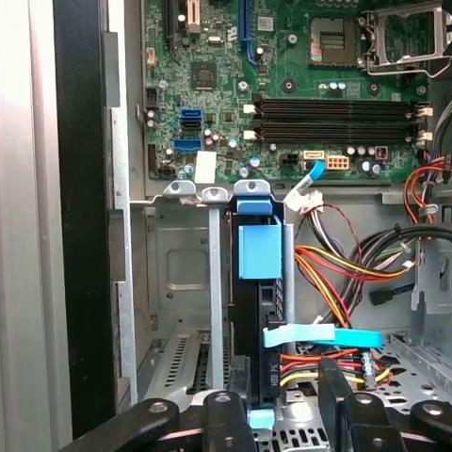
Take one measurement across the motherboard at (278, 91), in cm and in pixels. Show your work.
True size ≈ 23.8 cm
Endpoints: (145, 91), (426, 91)
Apparent size = 426 − 145 = 281 px
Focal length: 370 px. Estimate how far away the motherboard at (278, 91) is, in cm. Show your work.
Depth = focal length × true size / apparent size = 370 × 23.8 / 281 = 31.3 cm
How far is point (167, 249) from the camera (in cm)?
32.6
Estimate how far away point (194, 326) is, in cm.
32.9
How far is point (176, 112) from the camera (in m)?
0.304
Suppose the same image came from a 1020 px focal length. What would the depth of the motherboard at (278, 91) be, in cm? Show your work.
Depth = focal length × true size / apparent size = 1020 × 23.8 / 281 = 86.4 cm
